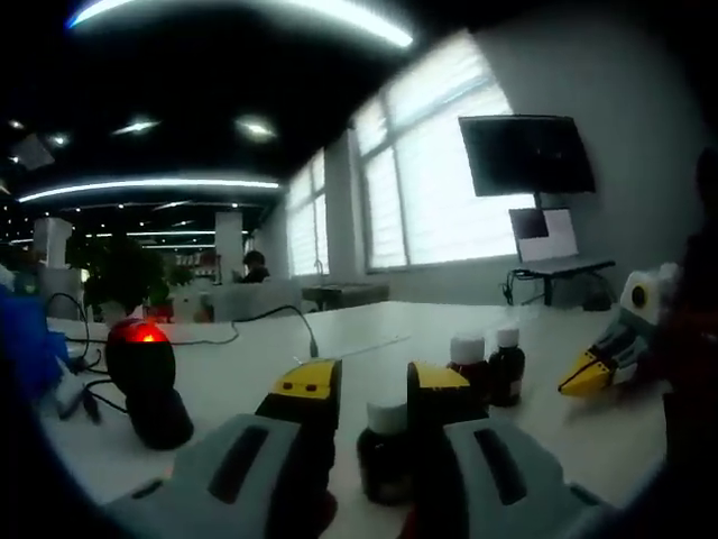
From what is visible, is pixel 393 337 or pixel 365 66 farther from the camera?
pixel 365 66

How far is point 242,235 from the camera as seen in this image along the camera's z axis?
15.643 feet

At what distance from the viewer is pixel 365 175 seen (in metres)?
2.27

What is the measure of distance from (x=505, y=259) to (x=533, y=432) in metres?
1.25

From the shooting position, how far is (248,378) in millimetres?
340

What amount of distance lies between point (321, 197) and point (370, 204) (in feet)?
3.60

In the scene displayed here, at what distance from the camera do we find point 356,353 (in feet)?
1.61

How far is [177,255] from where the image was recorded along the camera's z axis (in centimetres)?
391.4

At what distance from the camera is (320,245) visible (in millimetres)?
3173

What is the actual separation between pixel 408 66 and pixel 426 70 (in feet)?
0.86

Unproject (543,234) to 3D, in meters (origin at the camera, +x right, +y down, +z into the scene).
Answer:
(0.721, -0.117, 0.772)

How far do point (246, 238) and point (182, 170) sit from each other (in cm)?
256.1

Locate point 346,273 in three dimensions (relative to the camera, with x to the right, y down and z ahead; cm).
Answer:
(-22.7, 11.3, 253.4)

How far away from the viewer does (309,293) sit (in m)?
2.29

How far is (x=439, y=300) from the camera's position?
5.363ft

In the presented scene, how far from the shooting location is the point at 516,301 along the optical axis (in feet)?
3.61

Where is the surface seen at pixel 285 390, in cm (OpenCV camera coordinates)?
(-3.5, 5.4, 8.7)

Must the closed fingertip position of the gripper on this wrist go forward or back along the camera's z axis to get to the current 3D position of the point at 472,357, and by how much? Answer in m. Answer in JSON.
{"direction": "forward", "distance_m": 0.046}

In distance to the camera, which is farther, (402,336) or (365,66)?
(365,66)

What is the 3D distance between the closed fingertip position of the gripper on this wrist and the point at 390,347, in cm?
41.5

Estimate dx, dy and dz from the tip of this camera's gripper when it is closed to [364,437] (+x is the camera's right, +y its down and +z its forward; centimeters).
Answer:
(0.0, 6.6, 0.4)

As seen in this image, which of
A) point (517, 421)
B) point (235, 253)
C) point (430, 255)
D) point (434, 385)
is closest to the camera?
point (434, 385)

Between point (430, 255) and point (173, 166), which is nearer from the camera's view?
point (430, 255)

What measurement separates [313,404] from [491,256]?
1435 mm

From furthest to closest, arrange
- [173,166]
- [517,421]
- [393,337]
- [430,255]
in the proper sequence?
[173,166] → [430,255] → [393,337] → [517,421]

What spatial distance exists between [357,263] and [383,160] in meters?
1.02

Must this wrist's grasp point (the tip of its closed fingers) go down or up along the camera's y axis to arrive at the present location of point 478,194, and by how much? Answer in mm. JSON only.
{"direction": "up", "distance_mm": 307}
